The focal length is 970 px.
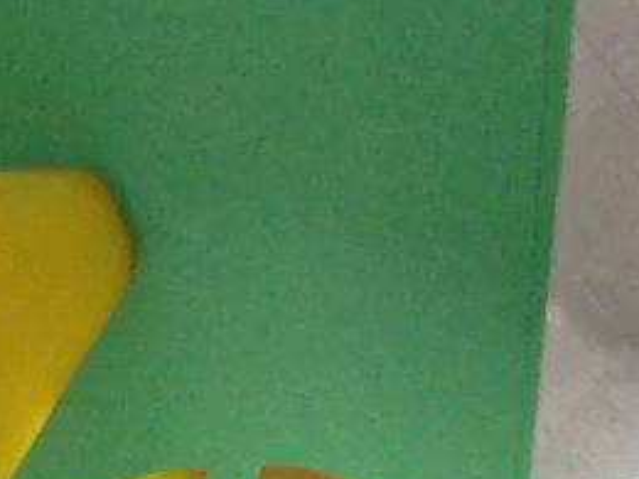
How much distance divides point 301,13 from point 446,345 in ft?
0.134

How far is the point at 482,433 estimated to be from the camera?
11.6 centimetres

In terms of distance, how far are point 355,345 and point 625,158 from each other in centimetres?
4.1

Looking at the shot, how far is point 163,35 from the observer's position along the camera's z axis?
0.352 ft

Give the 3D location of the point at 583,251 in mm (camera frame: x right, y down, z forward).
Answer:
(26, 1, 99)

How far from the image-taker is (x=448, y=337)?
112 millimetres

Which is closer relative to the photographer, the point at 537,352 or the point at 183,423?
the point at 537,352

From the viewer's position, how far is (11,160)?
0.377 feet

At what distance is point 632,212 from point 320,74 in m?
0.035

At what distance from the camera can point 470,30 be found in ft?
0.312

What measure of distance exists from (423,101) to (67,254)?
4.4 cm

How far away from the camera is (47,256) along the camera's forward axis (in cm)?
10.7

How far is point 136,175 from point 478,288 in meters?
0.042

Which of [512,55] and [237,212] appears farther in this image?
[237,212]

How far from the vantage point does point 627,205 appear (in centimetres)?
9.4

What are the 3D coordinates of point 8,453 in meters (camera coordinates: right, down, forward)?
(-0.034, 0.023, 0.104)

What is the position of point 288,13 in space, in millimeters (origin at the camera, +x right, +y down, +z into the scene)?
(-3, -24, 103)

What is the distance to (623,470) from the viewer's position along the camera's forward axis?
107 mm

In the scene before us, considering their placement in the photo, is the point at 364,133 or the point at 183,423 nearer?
the point at 364,133

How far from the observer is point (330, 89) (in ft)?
0.345
